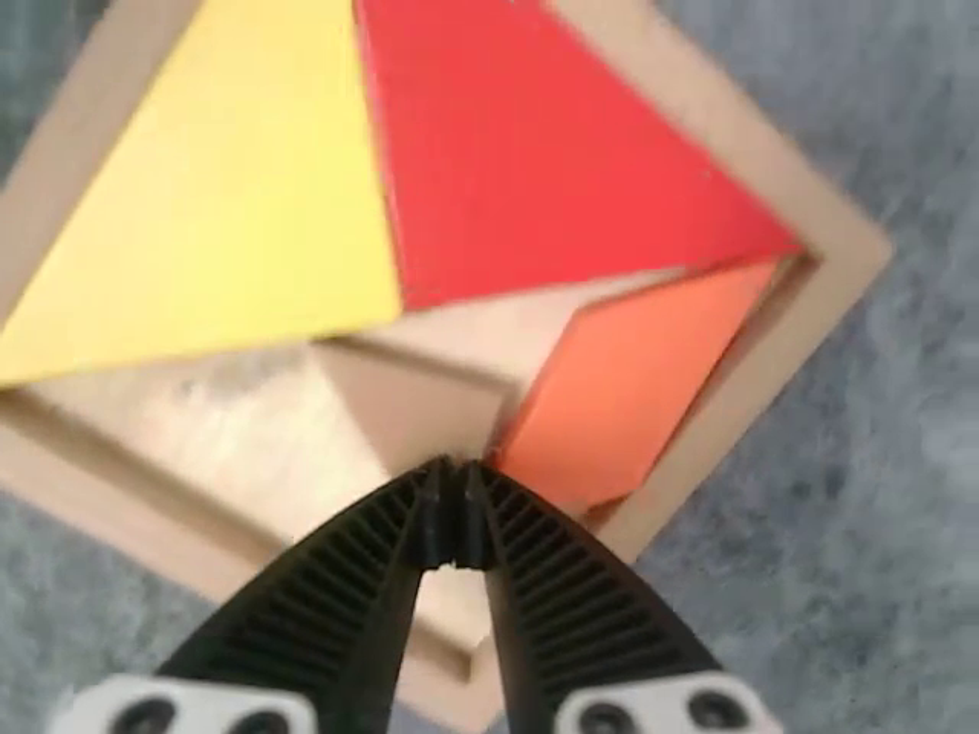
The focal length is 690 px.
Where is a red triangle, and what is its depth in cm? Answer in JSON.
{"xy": [534, 153], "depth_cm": 11.8}
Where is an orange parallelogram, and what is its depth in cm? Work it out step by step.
Location: (635, 375)
Edge pixels: (571, 319), (693, 399)
Span in the image = √((693 − 571)² + (399 − 319)²) = 146 px
True span ≈ 2.9 cm
Distance = focal length × true span / span in the image = 690 × 2.9 / 146 = 13.7 cm
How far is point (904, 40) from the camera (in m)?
0.12
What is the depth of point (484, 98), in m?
0.11
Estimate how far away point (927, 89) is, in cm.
12.5
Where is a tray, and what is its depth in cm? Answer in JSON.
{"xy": [834, 251], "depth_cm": 12.5}
